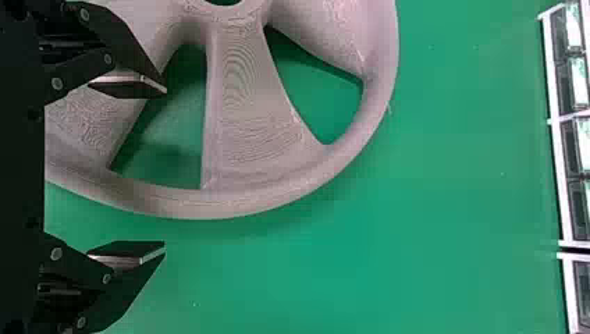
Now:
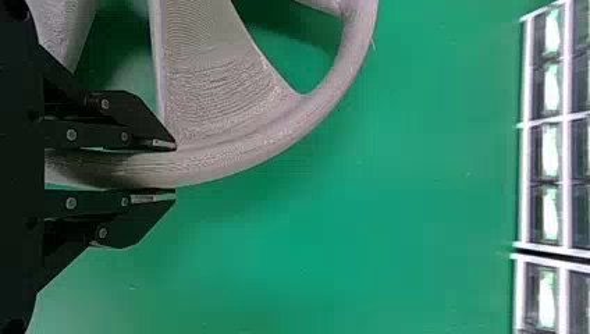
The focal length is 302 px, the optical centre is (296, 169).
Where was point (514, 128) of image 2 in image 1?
[544, 125]
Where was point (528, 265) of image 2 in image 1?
[575, 263]
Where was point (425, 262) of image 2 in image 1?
[467, 266]
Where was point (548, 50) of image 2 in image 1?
[571, 45]
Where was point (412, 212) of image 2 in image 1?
[449, 216]
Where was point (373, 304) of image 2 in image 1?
[419, 311]
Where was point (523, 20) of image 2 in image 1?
[540, 18]
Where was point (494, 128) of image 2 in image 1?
[523, 127]
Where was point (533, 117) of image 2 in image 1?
[562, 112]
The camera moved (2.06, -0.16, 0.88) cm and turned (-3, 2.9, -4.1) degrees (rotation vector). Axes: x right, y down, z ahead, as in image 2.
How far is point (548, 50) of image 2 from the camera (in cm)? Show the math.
In image 1: (571, 45)
Lens distortion: small
Without the rotation = (571, 45) rotated by (3, -2.9, 4.1) degrees = (558, 51)
Shift in x = 558 - 548 = 10 px
Pixels from centre = 558 - 296 = 262 px
Depth = (focal length × move right - pixels from centre × move ahead) / shift = (302 × 2.06 - 262 × 0.88) / 10 = (622.12 - 230.56) / 10 = 391.56 / 10 = 39.2 cm
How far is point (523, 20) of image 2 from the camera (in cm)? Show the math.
In image 1: (540, 18)
Lens distortion: small
Without the rotation = (540, 18) rotated by (3, -2.9, 4.1) degrees = (532, 22)
Shift in x = 532 - 523 = 9 px, too small to triangulate
Estimated depth ≈ 43.0 cm
